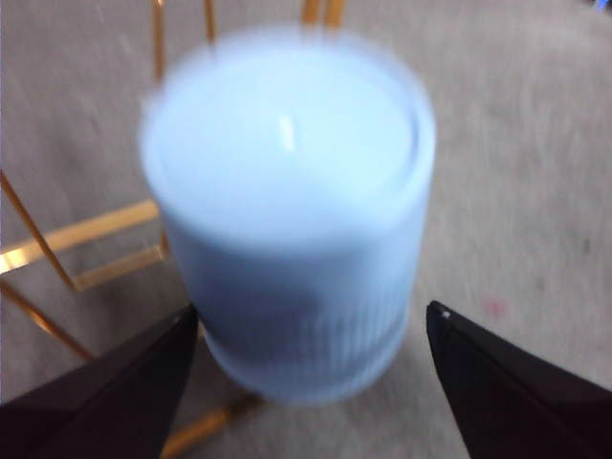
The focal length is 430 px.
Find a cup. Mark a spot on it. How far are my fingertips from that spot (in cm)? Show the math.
Where the fingertips would meet: pixel (312, 317), depth ≈ 13.3 cm
Cup: pixel (288, 201), depth ≈ 8.7 cm
Forward = object depth − fingertip depth = 8.7 − 13.3 = -4.6 cm
Right of the fingertips ≈ -0.5 cm
Down from the fingertips ≈ -3.3 cm
Distance = √(forward² + right² + down²) = √((-4.6)² + (-0.5)² + (-3.3)²) = 5.7 cm
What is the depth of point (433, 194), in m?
0.296
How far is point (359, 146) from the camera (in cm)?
9.5
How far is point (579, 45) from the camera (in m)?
0.464
